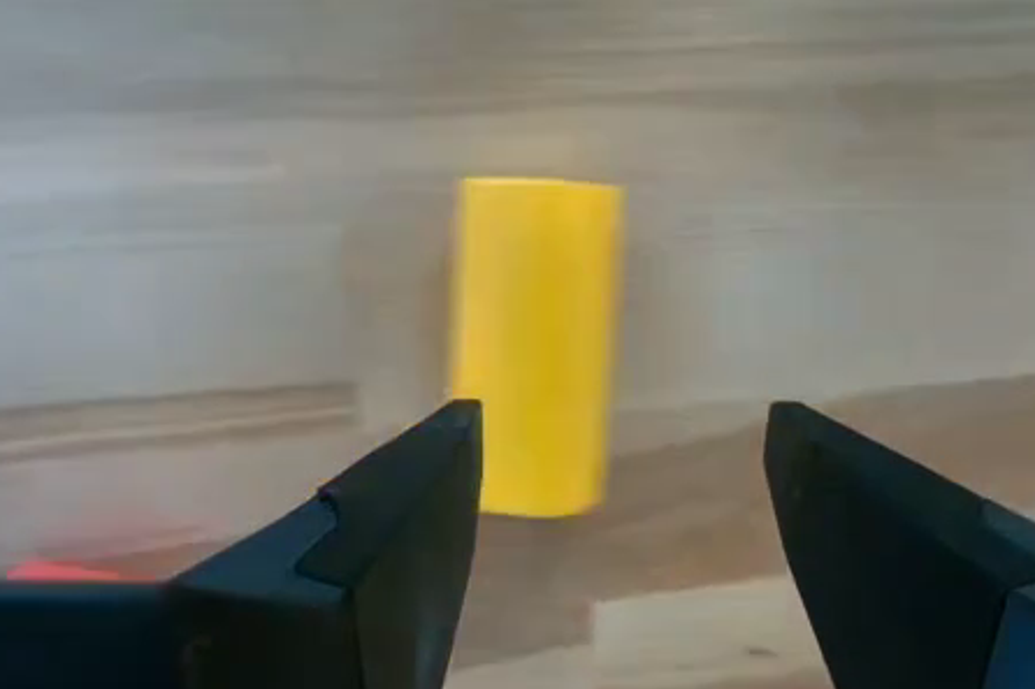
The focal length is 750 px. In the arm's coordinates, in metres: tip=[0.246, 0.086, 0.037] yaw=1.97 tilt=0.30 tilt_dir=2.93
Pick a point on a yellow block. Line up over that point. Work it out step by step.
Yellow block: at (534, 223)
Spot straight below the gripper: (595, 394)
Error right in the picture ≈ -0.011 m
Error up in the picture ≈ 0.032 m
Picture right, in the arm's axes = (cos(yaw), sin(yaw)) = (cos(1.97), sin(1.97)) = (-0.389, 0.921)
Picture up, in the arm's axes = (-sin(yaw), cos(yaw)) = (-0.921, -0.389)
Move = error right * picture right + error up * picture up = -0.011 * (-0.389, 0.921) + 0.032 * (-0.921, -0.389) = (-0.025, -0.023) m
New position = tip + move = (0.246, 0.086) + (-0.025, -0.023) = (0.221, 0.063) m
Length of the move = sqrt((-0.025)^2 + (-0.023)^2) = 0.034 m
Lined up before moving (within 0.02 m)? 0.034 >= 0.02, so no
